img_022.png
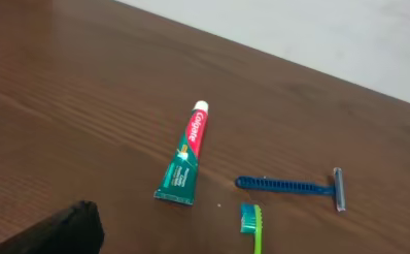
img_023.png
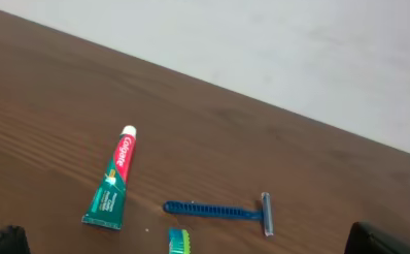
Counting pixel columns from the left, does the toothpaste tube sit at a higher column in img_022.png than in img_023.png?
Yes

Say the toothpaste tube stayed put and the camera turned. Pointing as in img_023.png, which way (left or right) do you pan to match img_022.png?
Left

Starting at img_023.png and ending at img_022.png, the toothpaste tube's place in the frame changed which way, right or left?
Right

